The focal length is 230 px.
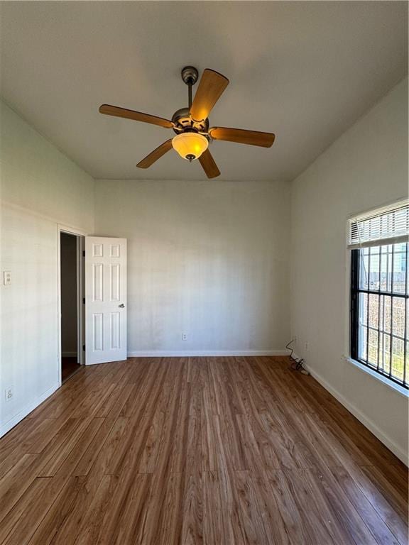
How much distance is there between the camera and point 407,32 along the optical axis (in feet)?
4.84

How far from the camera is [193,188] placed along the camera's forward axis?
407 cm

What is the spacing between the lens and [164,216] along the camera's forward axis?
407 cm

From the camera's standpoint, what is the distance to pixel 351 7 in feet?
4.41

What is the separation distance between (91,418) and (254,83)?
3.46 meters

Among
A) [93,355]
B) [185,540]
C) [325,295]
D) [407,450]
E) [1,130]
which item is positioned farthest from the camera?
[93,355]

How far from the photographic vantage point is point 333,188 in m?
2.83

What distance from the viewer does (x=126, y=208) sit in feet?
13.3

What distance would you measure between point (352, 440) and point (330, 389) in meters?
0.81

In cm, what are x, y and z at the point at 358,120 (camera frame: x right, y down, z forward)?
(156, -153, 234)

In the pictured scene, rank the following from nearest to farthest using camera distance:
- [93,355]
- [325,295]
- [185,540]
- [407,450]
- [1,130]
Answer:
[185,540] → [407,450] → [1,130] → [325,295] → [93,355]

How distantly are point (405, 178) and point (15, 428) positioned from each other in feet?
13.4

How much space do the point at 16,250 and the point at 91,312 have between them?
1.63 meters

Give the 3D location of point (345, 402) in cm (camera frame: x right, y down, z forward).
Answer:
(154, 141, 253)

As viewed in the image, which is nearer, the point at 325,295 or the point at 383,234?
the point at 383,234

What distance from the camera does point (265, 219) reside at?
4.10 metres

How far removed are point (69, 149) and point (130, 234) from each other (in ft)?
4.87

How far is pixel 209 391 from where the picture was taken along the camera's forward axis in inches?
113

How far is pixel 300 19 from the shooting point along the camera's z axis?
55.4 inches

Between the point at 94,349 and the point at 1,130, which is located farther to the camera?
the point at 94,349

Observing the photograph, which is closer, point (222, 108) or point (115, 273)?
point (222, 108)

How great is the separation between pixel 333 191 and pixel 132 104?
95.1 inches

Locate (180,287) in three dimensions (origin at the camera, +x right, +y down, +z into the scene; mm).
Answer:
(-432, 256, 4082)
